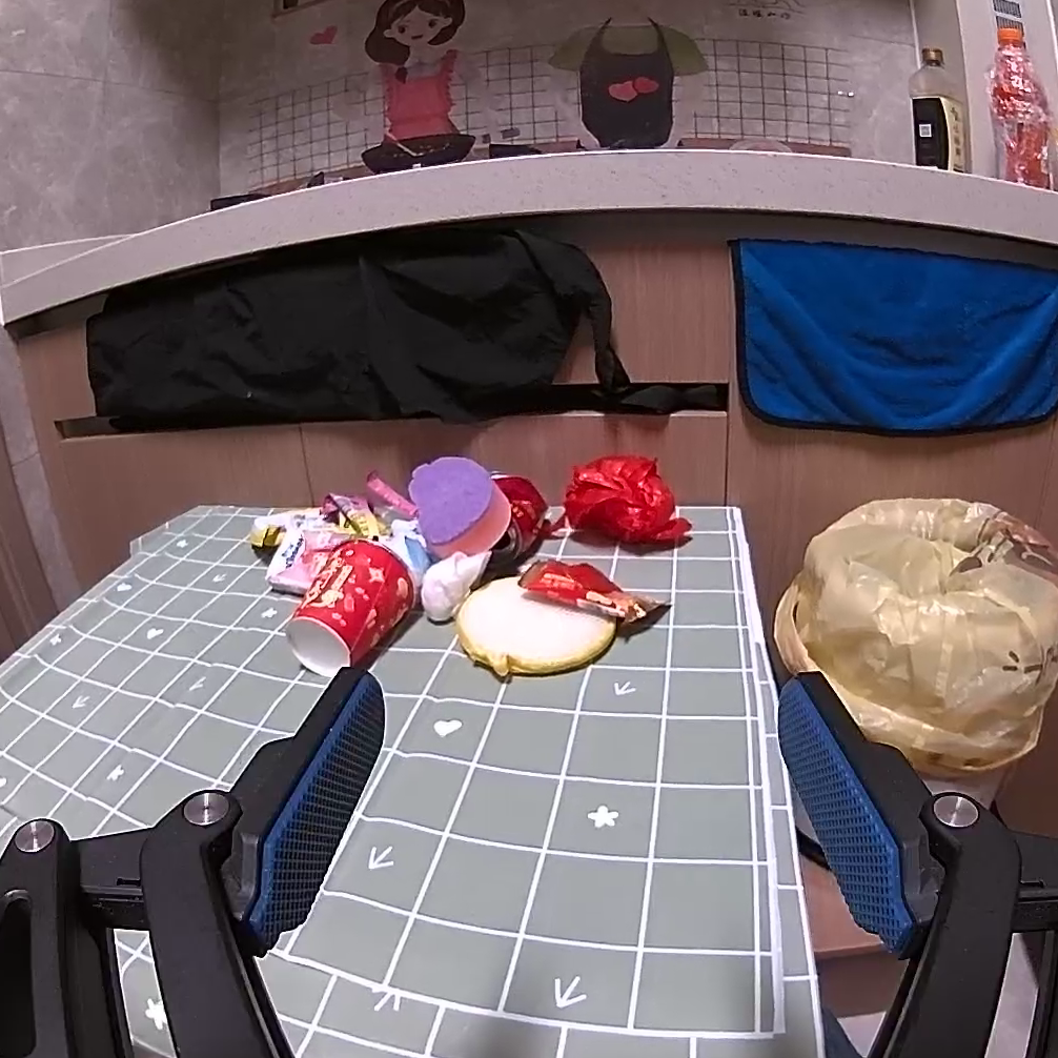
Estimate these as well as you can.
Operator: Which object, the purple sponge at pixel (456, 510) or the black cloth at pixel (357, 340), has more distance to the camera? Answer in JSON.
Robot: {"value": "black cloth"}
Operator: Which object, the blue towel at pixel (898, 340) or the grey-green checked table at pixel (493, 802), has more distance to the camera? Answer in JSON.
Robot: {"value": "blue towel"}
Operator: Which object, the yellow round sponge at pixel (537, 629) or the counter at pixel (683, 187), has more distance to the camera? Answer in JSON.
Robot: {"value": "counter"}
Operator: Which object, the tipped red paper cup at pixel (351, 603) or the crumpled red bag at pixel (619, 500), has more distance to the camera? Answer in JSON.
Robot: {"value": "crumpled red bag"}
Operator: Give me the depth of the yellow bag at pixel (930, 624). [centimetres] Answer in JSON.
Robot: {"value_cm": 39.0}
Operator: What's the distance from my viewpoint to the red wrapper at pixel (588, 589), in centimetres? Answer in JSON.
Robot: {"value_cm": 43.4}
